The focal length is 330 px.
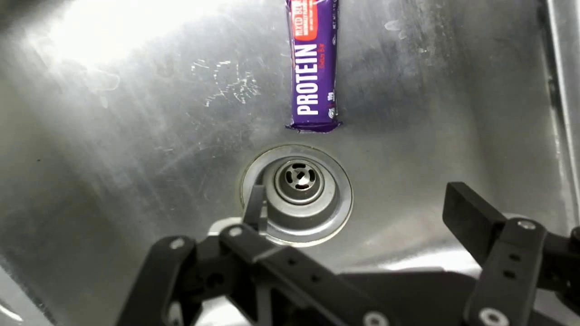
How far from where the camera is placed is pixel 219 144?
1.054ft

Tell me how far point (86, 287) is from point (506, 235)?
0.32 m

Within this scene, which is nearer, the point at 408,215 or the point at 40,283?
the point at 40,283

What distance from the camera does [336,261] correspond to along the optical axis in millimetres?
362

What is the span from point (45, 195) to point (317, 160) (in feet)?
0.79

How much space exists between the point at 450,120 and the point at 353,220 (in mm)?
135

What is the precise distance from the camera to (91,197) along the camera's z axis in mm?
325

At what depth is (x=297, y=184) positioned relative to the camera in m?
0.36

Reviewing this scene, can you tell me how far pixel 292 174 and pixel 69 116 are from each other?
0.22 meters

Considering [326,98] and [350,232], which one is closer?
[326,98]

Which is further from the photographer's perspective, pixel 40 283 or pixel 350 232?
pixel 350 232

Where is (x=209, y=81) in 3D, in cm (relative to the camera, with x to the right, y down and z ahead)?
(-7.5, -7.0, 29.7)

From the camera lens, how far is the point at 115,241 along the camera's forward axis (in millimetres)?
335

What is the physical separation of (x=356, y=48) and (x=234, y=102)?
118 millimetres

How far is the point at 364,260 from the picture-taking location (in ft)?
1.17

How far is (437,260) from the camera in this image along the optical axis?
0.33 meters

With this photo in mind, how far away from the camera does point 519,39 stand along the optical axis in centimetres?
25.2

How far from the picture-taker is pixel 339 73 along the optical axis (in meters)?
0.28

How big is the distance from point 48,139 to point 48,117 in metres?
0.02

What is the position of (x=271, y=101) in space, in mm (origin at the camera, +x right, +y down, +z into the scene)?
(-20, -53, 300)

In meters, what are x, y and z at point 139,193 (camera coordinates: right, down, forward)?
(-0.160, 0.035, 0.345)
